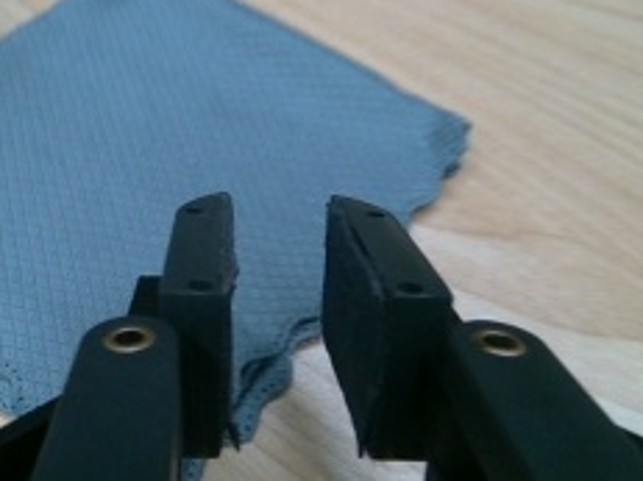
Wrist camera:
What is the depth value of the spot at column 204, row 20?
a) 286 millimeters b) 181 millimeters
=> b)
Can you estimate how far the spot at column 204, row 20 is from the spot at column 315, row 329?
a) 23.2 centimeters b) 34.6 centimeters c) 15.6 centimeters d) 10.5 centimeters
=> d)
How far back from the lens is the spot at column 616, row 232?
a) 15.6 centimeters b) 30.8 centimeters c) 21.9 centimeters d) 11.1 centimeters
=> a)
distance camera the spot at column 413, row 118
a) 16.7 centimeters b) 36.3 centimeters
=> a)
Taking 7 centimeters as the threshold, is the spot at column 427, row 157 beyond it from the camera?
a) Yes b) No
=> a)
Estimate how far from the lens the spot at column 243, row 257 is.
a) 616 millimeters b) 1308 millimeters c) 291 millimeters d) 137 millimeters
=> d)
